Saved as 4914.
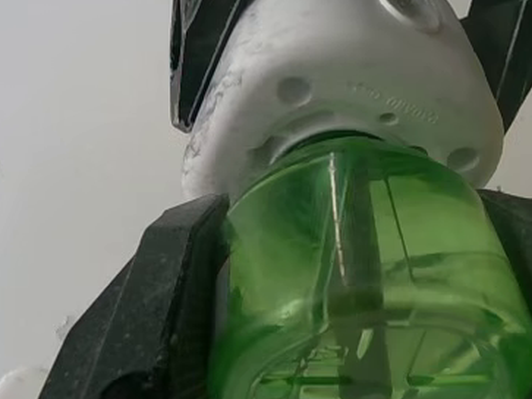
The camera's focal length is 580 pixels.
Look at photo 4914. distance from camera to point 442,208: 74 millimetres
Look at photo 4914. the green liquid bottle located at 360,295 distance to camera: 64 millimetres
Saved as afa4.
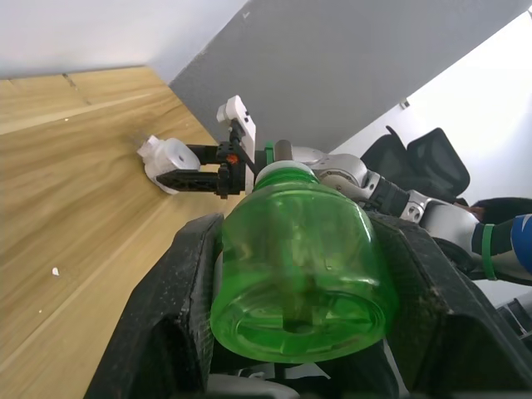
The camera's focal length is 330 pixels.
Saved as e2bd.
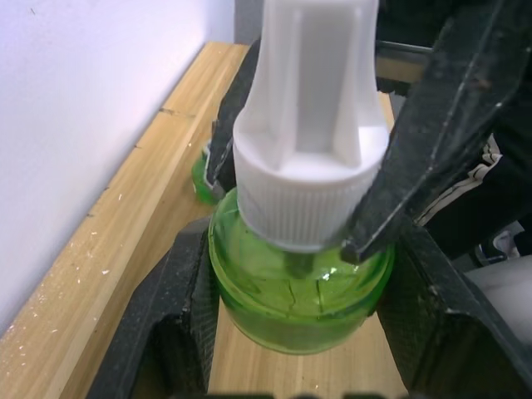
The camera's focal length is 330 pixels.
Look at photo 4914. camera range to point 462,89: 95 millimetres
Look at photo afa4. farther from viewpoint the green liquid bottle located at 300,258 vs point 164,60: point 164,60
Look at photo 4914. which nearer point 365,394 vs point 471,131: point 365,394
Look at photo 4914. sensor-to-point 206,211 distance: 83 millimetres
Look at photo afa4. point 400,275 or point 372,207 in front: point 400,275
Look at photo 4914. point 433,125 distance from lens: 97 millimetres
